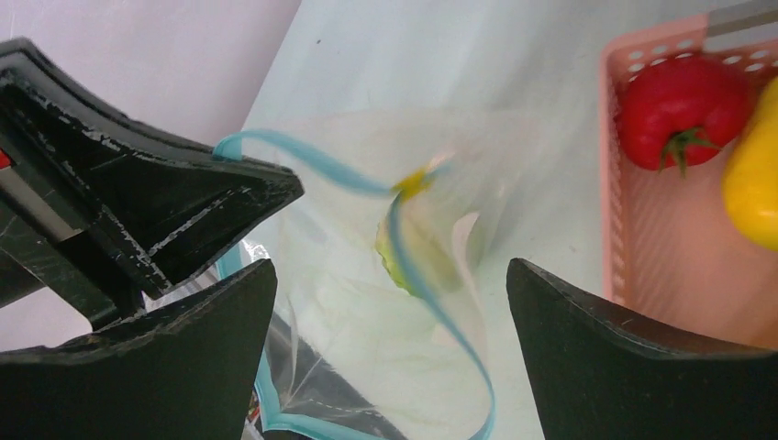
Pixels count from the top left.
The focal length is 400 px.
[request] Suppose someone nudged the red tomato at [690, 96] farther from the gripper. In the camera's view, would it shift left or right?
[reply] right
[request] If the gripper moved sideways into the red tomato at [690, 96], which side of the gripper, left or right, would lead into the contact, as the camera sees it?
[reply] right
